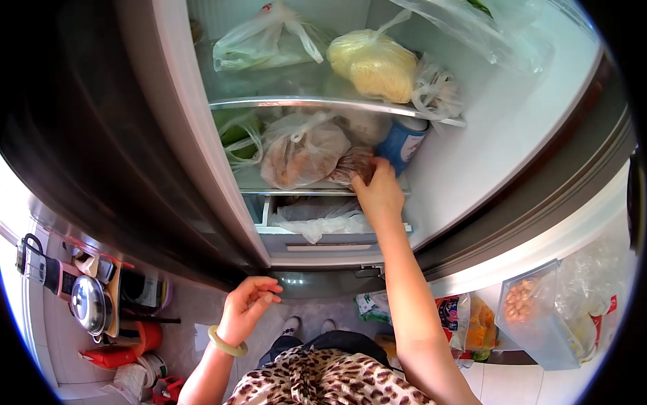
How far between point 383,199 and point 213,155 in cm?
28.0

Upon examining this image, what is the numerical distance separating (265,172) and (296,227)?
121mm

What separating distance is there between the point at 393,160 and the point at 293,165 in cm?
20.3

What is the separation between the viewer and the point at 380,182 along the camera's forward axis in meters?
0.372

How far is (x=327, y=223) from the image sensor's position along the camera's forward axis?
413 mm

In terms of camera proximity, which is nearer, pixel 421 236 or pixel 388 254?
pixel 388 254

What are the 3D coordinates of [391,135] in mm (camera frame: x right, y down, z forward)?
(134, -130, 388)

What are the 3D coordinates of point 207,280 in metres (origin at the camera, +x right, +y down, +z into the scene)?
(-0.175, 0.118, 0.273)

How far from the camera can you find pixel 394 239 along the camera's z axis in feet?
1.091

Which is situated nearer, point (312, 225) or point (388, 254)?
point (388, 254)

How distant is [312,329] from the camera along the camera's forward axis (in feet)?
4.059

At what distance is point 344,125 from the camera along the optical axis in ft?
1.629

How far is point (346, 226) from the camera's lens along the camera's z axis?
0.415 metres

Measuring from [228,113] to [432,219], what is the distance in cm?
48.8

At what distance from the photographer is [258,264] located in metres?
0.469

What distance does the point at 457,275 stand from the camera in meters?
0.324

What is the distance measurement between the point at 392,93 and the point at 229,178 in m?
0.222

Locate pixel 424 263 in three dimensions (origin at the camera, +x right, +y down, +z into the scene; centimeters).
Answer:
(22.2, 13.3, 41.5)

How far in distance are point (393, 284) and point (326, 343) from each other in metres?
0.257

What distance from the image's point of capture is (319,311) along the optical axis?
1.254 metres
